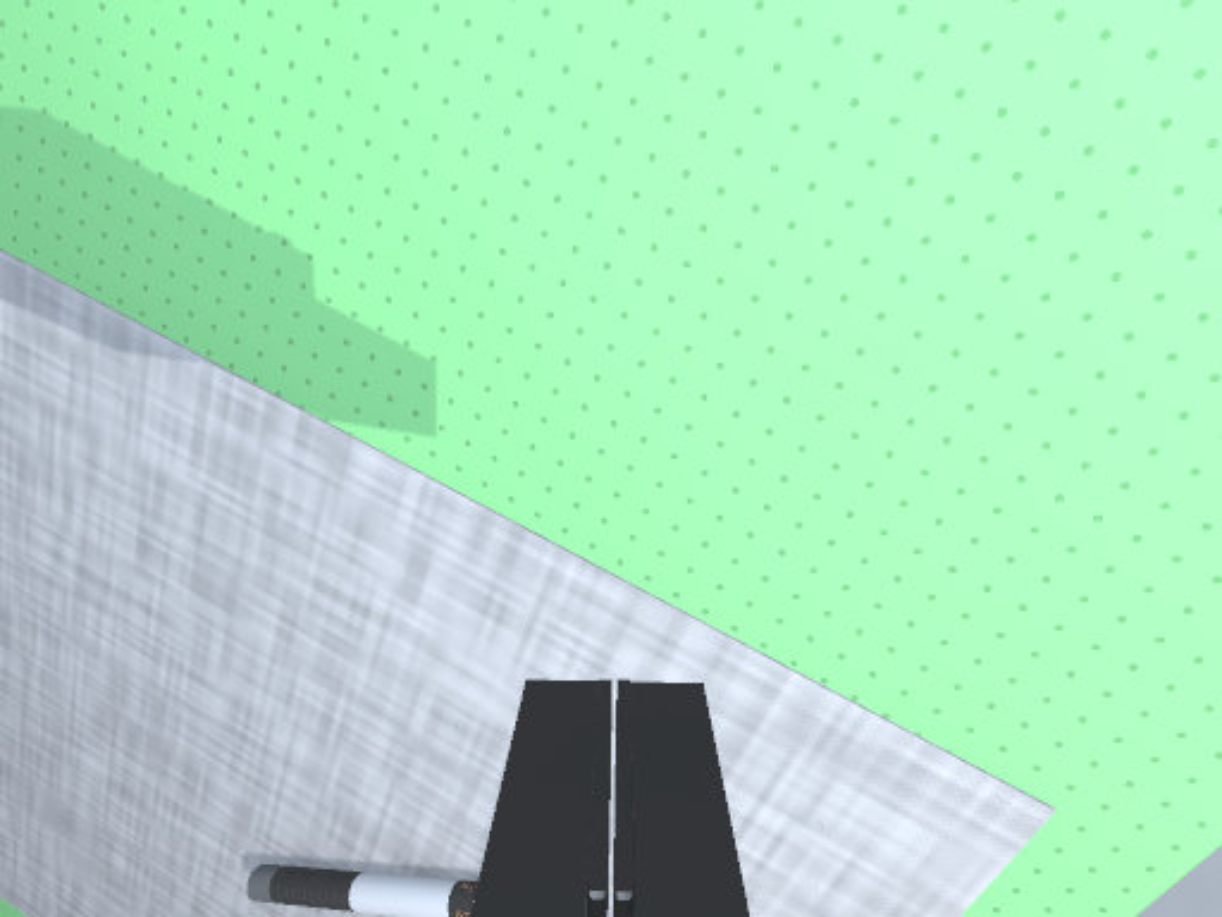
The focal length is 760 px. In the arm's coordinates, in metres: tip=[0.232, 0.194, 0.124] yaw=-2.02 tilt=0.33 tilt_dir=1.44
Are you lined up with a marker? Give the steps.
Marker: at (361, 891)
Spot straight below the gripper: (737, 491)
Error right in the image ≈ -0.135 m
Error up in the image ≈ -0.188 m
Image right, in the arm's axes = (cos(yaw), sin(yaw)) = (cos(-2.02), sin(-2.02)) = (-0.434, -0.901)
Image up, in the arm's axes = (-sin(yaw), cos(yaw)) = (0.901, -0.434)
Move = error right × image right + error up × image up = -0.135 × (-0.434, -0.901) + (-0.188) × (0.901, -0.434) = (-0.111, 0.203) m
Goal = tip + move = (0.232, 0.194) + (-0.111, 0.203) = (0.121, 0.397) m
Length of the move = √((-0.111)² + 0.203²) = 0.231 m
Lined up (within 0.02 m)? 0.231 ≥ 0.02, so no
